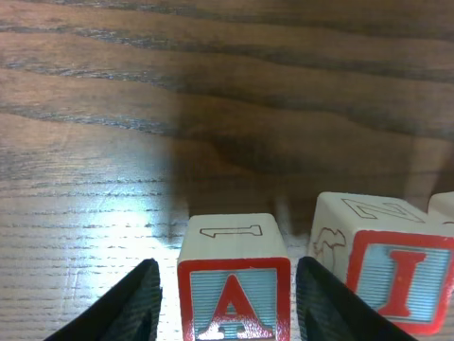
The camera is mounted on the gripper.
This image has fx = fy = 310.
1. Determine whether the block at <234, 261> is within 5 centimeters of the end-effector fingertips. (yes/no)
Yes.
